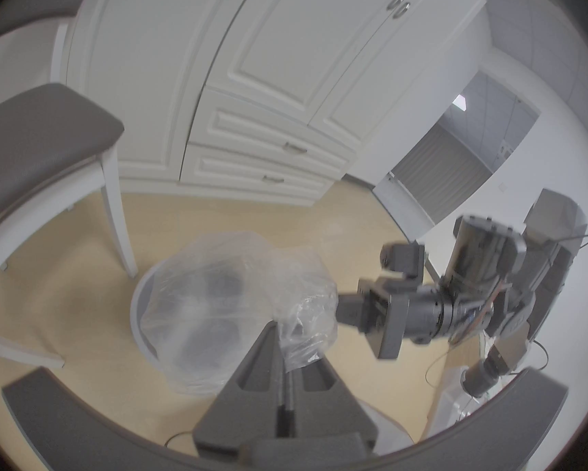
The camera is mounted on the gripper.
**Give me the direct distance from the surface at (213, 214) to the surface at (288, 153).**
400 mm

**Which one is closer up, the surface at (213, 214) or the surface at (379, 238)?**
the surface at (213, 214)

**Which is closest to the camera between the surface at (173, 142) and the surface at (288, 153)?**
the surface at (173, 142)

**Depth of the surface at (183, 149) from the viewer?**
489 mm

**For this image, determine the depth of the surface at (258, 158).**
661 mm

